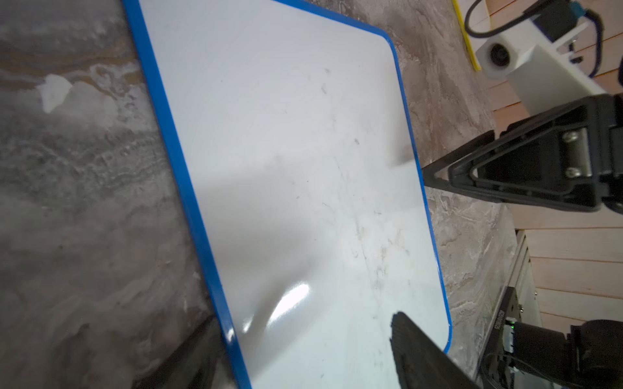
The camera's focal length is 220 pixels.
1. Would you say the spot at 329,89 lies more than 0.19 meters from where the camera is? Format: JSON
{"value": false}
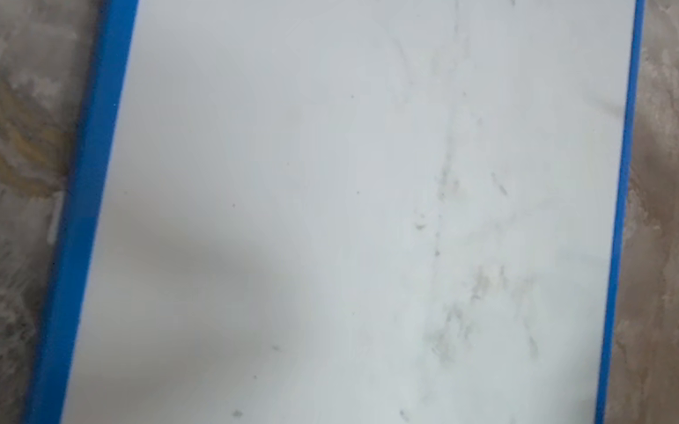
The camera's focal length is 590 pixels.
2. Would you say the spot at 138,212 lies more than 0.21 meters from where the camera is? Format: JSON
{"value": false}
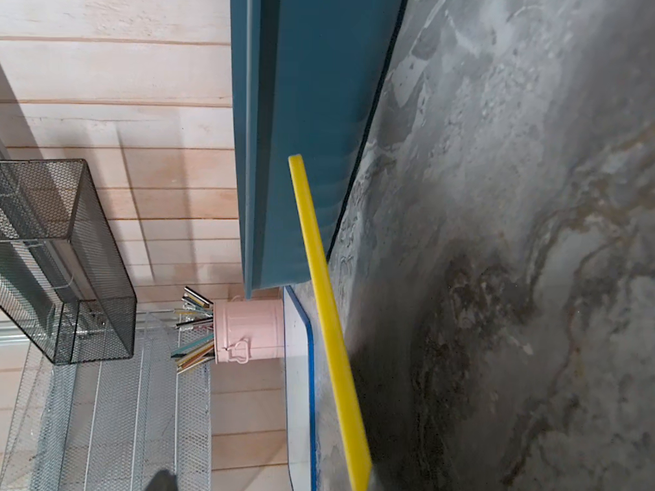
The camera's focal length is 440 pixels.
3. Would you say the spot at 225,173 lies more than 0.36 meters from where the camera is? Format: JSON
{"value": true}
